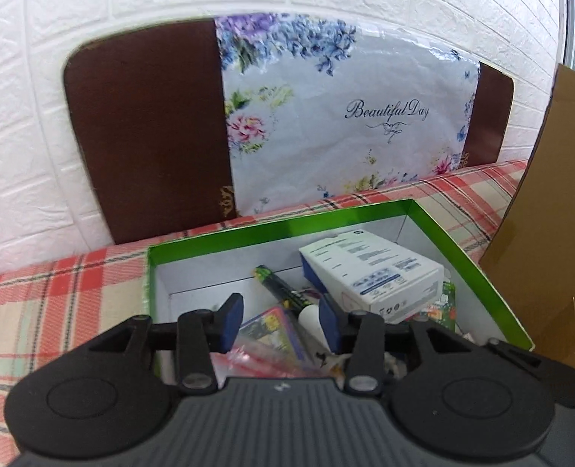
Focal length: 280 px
distance from the surface at (351, 182) to the surface at (95, 69) (inches)?
=> Approximately 14.6in.
Depth ordering question: the surface at (252, 142) in front of the surface at (472, 90) relative to the camera? True or false?
=> True
So how far away from us is the surface at (95, 69) in this picture (inches)?
=> Roughly 7.6in.
